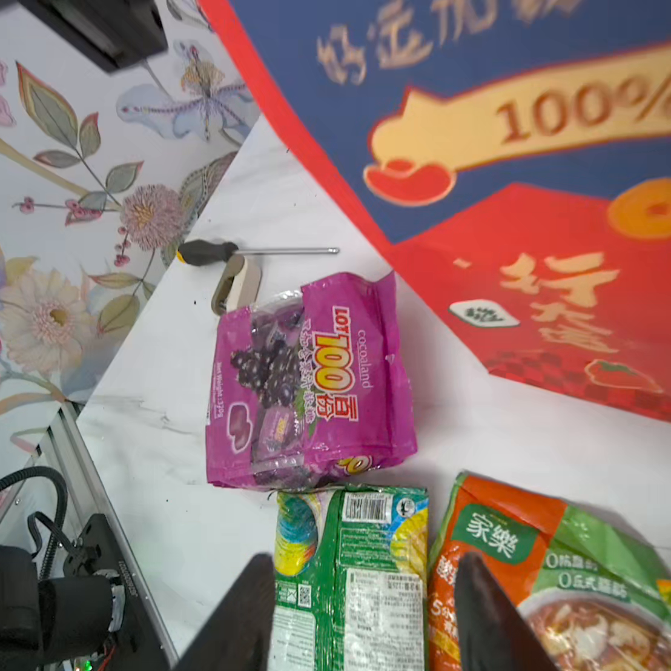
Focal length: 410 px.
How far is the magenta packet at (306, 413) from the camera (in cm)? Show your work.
Actual span: about 13.8 cm
Edge pixels: (289, 292), (316, 485)
Span in pixels = sqrt((316 - 289)^2 + (485 - 292)^2) = 195 px
Depth = focal length * actual span / span in pixels = 410 * 13.8 / 195 = 29.0 cm
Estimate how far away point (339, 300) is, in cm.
30.0
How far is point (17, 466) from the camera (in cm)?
59.3
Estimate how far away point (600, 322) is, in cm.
15.2
